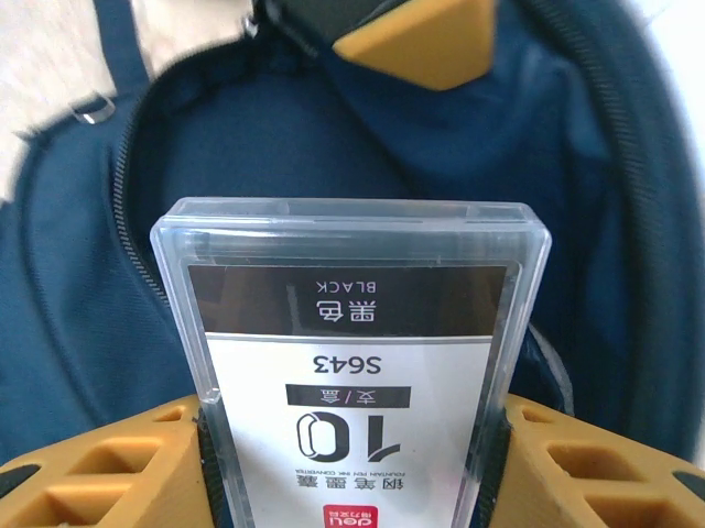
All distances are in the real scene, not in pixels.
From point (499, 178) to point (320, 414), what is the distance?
9.9cm

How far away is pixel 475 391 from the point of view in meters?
0.075

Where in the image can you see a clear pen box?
[349, 319]

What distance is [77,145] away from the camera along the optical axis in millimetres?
144

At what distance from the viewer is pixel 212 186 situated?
0.168 meters

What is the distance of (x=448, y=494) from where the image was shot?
0.088 metres

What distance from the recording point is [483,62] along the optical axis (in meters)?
0.113

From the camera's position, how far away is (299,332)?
6.8cm

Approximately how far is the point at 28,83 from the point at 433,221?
343 millimetres

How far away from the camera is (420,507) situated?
9.1cm

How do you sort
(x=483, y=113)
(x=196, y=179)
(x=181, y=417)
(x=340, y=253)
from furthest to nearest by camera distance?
(x=196, y=179)
(x=483, y=113)
(x=181, y=417)
(x=340, y=253)

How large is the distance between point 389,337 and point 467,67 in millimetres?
82

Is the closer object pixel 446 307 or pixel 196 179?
pixel 446 307

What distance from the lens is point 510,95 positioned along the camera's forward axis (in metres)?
0.122

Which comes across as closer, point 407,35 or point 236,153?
point 407,35

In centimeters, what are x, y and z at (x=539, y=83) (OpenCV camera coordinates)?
(5.0, -4.8, 11.5)

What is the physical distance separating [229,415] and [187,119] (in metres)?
0.122

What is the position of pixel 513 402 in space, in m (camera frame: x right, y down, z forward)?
(0.033, 0.028, 0.087)
